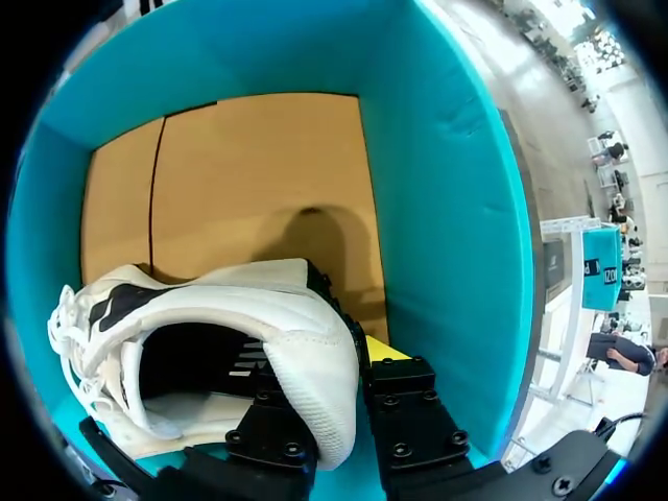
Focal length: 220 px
Q: Less than 5.5 inches from the camera: is that where pixel (485, 314) is? Write 1 for yes and 0 for no.
A: 1
Q: Less than 10 inches from the camera: is that where pixel (384, 146) is? Write 1 for yes and 0 for no.
A: 1
Q: Less than 2 inches from the camera: is that where pixel (265, 382) is? Write 1 for yes and 0 for no.
A: 0
Q: Less than 4 inches from the camera: is that where pixel (348, 137) is? Write 1 for yes and 0 for no.
A: 0
Q: Less than 10 inches from the camera: is that where pixel (261, 115) is? Write 1 for yes and 0 for no.
A: 1
Q: Less than 5.1 inches from the camera: is that where pixel (277, 419) is? Write 1 for yes and 0 for no.
A: 1
